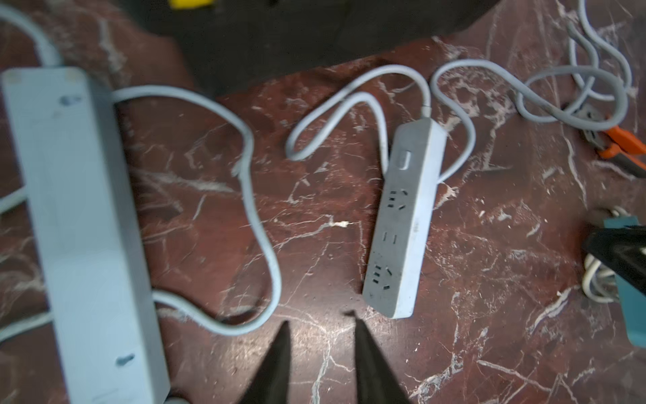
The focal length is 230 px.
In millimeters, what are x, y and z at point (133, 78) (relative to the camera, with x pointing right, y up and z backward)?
(-156, 95, -186)

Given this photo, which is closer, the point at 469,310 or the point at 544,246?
the point at 469,310

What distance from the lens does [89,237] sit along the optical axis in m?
0.146

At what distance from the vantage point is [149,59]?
19.0cm

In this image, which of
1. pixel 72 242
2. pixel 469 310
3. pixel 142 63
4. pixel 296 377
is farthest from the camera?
pixel 469 310

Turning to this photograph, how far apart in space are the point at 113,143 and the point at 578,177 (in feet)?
1.928

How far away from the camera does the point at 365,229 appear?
0.795ft

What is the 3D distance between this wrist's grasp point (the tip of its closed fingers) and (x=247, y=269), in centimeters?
13.0

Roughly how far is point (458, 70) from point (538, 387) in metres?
0.412

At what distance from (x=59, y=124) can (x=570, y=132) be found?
59.6 centimetres

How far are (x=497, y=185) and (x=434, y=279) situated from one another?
6.00 inches

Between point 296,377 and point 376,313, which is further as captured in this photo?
point 376,313

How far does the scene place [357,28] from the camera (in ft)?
0.598

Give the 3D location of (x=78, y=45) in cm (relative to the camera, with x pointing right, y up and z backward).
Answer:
(-19.0, 11.4, -17.6)

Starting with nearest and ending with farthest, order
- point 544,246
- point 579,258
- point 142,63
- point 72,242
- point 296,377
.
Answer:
point 296,377
point 72,242
point 142,63
point 544,246
point 579,258

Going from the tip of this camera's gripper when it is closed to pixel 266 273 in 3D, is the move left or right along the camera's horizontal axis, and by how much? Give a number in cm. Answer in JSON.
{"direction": "left", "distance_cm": 5.2}

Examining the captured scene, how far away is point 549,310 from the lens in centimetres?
32.1

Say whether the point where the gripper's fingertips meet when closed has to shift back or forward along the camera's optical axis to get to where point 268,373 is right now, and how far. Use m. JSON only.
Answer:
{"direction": "back", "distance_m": 0.027}

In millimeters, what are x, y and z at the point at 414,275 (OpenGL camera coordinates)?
(84, -64, -206)

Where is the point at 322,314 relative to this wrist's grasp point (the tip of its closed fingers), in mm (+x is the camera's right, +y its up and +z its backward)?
(0, -55, -129)

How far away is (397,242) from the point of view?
20.9cm

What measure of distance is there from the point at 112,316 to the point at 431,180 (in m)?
0.262

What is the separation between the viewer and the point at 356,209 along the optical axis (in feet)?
0.789

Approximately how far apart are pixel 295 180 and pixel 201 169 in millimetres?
83

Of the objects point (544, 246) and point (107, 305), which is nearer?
point (107, 305)

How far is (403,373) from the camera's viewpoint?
0.248m

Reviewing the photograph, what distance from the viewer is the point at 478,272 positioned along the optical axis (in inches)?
11.24
